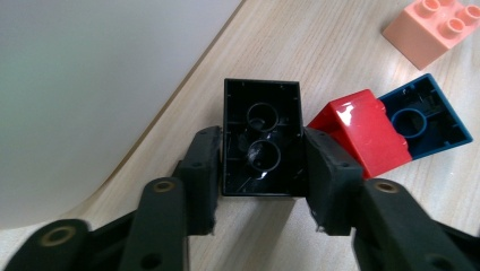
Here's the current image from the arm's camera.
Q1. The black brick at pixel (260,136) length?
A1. About 4.3 cm.

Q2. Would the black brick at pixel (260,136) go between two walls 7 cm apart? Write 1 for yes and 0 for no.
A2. 1

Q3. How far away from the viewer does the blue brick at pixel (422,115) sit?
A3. About 10.2 cm.

